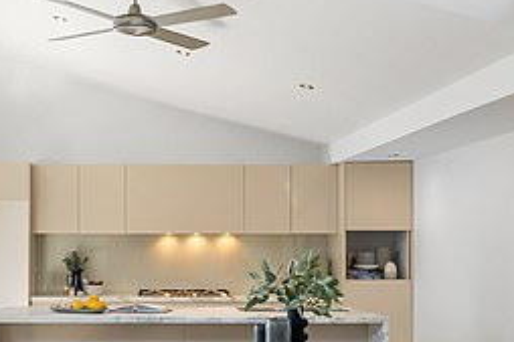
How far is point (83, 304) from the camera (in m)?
5.98
